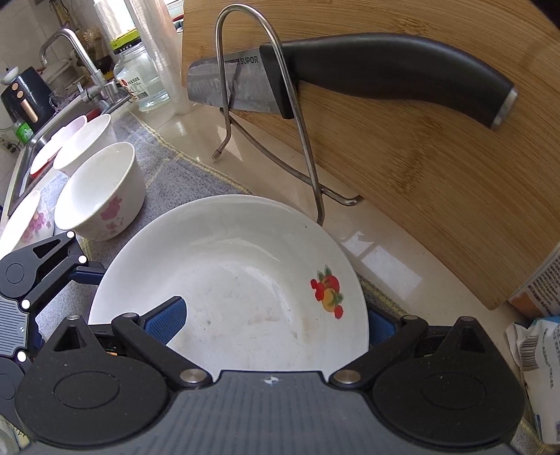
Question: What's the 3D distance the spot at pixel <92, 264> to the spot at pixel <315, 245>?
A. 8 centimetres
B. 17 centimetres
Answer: B. 17 centimetres

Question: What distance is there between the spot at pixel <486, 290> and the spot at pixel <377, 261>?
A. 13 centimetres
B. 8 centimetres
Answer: B. 8 centimetres

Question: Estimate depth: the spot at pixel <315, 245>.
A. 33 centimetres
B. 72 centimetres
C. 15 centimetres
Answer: C. 15 centimetres

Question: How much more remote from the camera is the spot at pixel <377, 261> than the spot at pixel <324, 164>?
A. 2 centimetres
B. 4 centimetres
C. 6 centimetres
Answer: A. 2 centimetres

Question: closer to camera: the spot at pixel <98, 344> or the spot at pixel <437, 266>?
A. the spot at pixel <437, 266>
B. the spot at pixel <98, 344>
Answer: B. the spot at pixel <98, 344>

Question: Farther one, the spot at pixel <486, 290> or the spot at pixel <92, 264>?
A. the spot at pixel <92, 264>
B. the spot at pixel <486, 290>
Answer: A. the spot at pixel <92, 264>

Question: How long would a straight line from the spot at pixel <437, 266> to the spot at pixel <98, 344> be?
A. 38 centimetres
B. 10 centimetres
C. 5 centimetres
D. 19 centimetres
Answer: D. 19 centimetres

